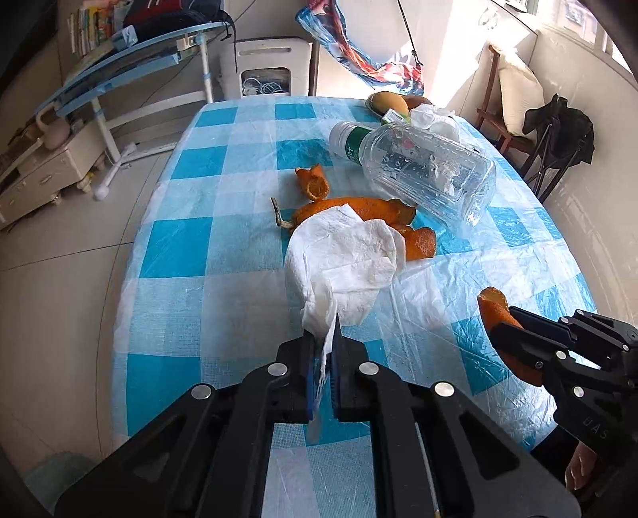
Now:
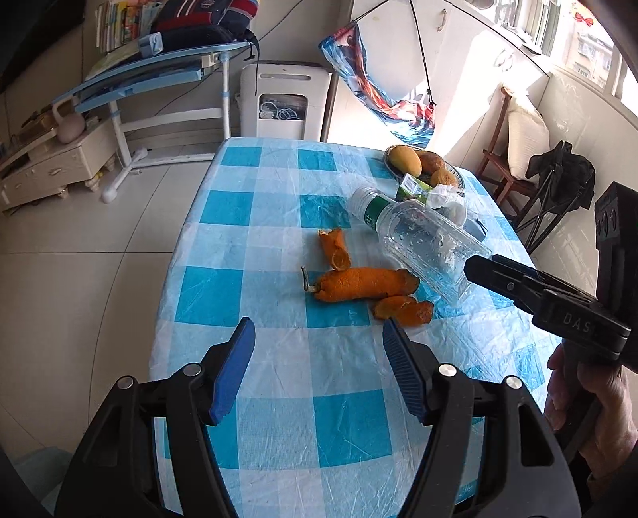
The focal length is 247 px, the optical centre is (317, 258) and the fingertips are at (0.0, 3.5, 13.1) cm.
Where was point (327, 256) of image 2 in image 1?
[303, 190]
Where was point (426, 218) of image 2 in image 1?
[414, 143]
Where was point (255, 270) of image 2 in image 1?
[225, 215]
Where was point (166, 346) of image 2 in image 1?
[129, 306]
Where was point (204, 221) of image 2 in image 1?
[175, 178]
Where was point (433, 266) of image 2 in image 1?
[427, 183]
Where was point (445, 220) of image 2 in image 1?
[434, 135]
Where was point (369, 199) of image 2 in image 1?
[348, 131]
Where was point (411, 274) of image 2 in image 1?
[406, 205]
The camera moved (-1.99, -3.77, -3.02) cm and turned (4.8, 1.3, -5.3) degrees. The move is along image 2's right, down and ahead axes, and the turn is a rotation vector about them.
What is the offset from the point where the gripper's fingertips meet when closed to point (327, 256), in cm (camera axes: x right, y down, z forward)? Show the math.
In image 1: (303, 190)
Lens distortion: small
Corrected for the turn = (303, 190) rotated by (-4.8, -1.3, 5.3) degrees = (303, 210)
Disparity in y = 210 - 256 = -46 px
Pixels from centre = 210 - 258 = -48 px
Depth = (focal length * move down - pixels from centre * move ahead) / disparity = (247 * (-3.77) - (-48) * (-3.02)) / (-46) = (-931.19 - 144.96) / (-46) = -1076.15 / (-46) = 23.4 cm
Right of the camera = (x - centre x) * depth / focal length = (327 - 317) * 23.4 / 247 = 0.9 cm
Down from the camera = (y - centre y) * depth / focal length = (256 - 258) * 23.4 / 247 = -0.2 cm
From the fingertips = (right, down, depth) - fingertips = (0.9, -0.2, 23.4) - (0.0, 3.5, 13.1) = (0.9, -3.7, 10.3) cm
Would closing now pinch that exact spot? no
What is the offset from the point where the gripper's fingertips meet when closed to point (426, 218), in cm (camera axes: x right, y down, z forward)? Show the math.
In image 1: (414, 143)
Lens distortion: too large to triangulate
Depth by eye: about 19.9 cm
Right of the camera: about 9.5 cm
Down from the camera: about -3.5 cm
From the fingertips = (right, down, depth) - fingertips = (9.5, -3.5, 19.9) - (0.0, 3.5, 13.1) = (9.5, -7.0, 6.8) cm
Would closing now pinch that exact spot? no
